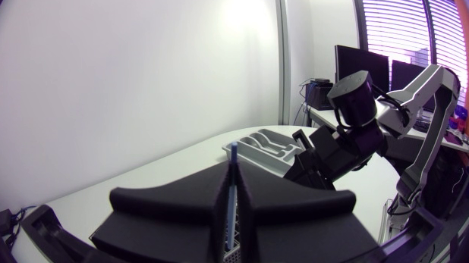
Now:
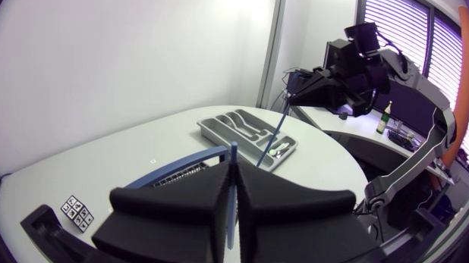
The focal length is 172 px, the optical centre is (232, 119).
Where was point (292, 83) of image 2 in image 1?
[310, 95]
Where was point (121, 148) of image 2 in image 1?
[149, 179]
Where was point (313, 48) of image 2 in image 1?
[322, 55]
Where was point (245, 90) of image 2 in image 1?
[265, 109]
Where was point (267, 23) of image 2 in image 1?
[274, 38]
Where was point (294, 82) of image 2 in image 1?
[312, 93]
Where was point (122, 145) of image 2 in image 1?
[150, 176]
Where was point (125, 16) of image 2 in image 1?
[136, 52]
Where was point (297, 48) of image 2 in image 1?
[308, 59]
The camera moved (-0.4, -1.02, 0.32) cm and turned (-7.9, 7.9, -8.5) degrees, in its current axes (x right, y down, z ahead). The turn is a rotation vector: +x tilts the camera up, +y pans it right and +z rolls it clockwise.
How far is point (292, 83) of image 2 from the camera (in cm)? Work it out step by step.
In image 1: (310, 95)
Lens distortion: too large to triangulate
Estimated depth ≈ 142.3 cm
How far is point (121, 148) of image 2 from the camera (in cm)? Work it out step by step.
In image 1: (149, 179)
Lens distortion: too large to triangulate
Estimated depth ≈ 55.7 cm
